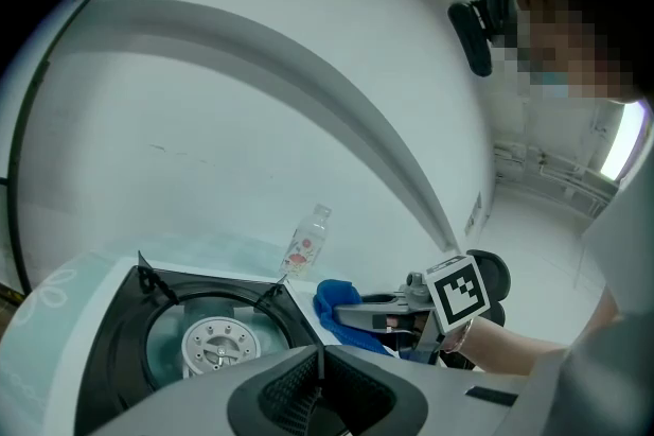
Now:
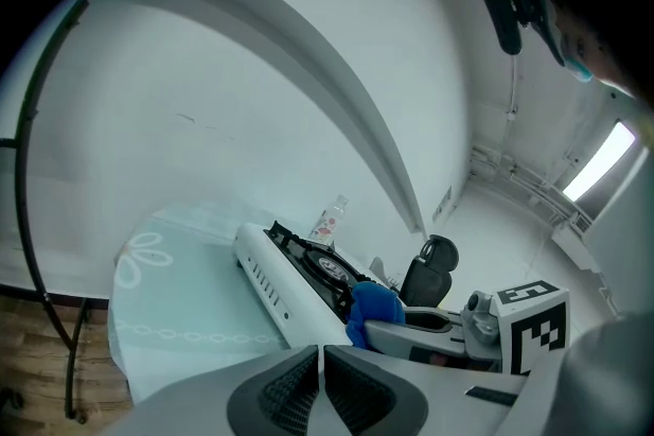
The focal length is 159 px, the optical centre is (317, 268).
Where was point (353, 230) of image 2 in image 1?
[370, 255]
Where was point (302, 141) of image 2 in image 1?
[286, 154]
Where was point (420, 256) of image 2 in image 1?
hidden
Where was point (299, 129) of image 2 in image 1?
[280, 142]
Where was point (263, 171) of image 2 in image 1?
[243, 193]
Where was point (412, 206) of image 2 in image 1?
[440, 220]
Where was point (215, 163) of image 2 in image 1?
[189, 190]
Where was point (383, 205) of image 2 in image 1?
[404, 222]
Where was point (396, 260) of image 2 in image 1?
hidden
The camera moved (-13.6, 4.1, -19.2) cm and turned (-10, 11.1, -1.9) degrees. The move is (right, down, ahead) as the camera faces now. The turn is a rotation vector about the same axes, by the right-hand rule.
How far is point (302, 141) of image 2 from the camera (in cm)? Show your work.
In image 1: (286, 154)
Lens distortion: too large to triangulate
Estimated depth ≈ 63.5 cm
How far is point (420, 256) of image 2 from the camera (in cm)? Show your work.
In image 1: hidden, so can't triangulate
Estimated depth ≈ 93.2 cm
